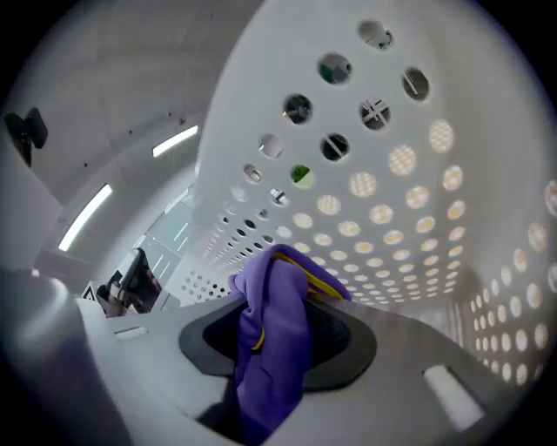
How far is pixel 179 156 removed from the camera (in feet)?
9.58

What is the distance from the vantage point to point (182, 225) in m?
2.65

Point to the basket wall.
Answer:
(392, 173)

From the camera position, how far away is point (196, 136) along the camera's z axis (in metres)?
3.07

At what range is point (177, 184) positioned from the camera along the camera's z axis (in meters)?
2.80

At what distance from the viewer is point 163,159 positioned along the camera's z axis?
2556mm

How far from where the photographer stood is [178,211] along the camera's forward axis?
8.794 ft

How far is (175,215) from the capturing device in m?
2.61

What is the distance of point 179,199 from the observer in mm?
2742

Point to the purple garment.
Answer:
(271, 348)
